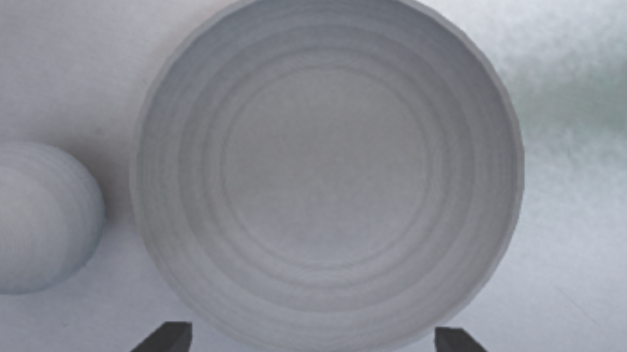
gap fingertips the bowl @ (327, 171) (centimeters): 13.0
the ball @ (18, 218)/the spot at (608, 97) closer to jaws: ball @ (18, 218)
